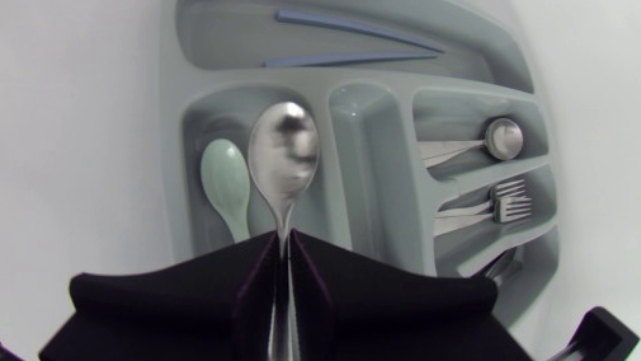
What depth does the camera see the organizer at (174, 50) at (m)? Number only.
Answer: 0.107
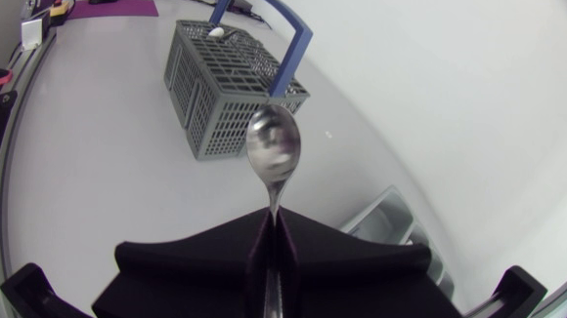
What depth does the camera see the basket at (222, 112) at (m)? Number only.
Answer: 0.239
